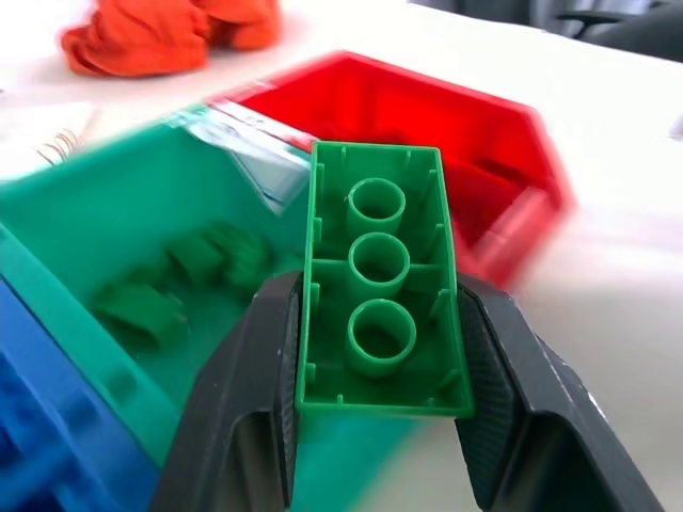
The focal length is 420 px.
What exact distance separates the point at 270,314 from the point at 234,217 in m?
0.174

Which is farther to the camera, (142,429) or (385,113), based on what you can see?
(385,113)

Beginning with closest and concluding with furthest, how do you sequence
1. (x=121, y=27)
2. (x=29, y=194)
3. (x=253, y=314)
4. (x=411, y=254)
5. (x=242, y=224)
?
(x=253, y=314) → (x=411, y=254) → (x=29, y=194) → (x=242, y=224) → (x=121, y=27)

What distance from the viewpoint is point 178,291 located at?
21.5 centimetres

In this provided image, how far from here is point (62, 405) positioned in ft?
0.346

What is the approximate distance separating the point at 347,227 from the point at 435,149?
1.11 inches

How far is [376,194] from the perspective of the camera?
10.3cm

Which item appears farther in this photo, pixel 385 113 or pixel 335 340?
pixel 385 113

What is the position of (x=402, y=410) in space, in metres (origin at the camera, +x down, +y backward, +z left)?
(0.026, -0.071, -0.010)

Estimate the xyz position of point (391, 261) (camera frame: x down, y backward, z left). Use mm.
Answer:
(1, -95, -11)

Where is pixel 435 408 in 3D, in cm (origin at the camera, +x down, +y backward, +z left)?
(2.6, -7.3, -1.6)

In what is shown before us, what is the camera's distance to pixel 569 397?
60 mm

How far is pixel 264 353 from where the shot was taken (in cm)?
6.5

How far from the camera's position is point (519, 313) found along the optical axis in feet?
0.243

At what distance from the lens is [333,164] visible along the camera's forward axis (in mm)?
107

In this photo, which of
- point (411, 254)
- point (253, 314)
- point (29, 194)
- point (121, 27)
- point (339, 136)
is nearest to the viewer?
point (253, 314)

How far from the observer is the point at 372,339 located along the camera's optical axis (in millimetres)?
90

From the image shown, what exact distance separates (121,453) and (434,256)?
8.6 cm

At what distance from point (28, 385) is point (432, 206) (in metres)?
0.114

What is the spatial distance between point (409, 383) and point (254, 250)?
160 mm

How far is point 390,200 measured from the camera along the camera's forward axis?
0.336 ft

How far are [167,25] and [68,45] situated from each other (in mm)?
107

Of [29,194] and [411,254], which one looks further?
[29,194]
